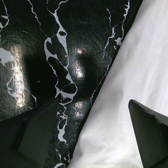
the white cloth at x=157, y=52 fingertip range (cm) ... 10.9
